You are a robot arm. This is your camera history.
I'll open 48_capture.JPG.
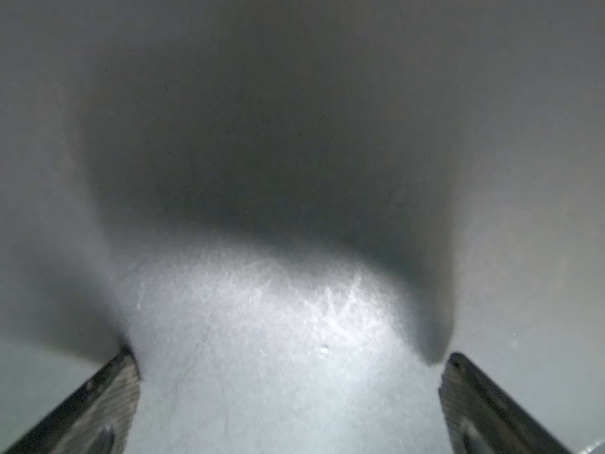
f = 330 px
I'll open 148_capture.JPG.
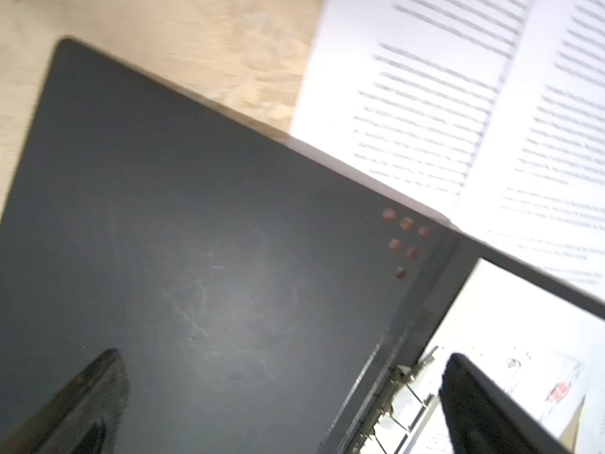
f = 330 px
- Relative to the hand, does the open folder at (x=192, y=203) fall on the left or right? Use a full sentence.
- To line up with the open folder at (x=192, y=203), the gripper must shift left.
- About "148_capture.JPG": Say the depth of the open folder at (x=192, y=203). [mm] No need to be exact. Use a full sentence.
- From where the picture was taken, the open folder at (x=192, y=203) is about 184 mm away.
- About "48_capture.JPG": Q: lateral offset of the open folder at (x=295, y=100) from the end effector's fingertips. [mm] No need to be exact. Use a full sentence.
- Compared with the fingertips, the open folder at (x=295, y=100) sits off to the side by 1 mm right.
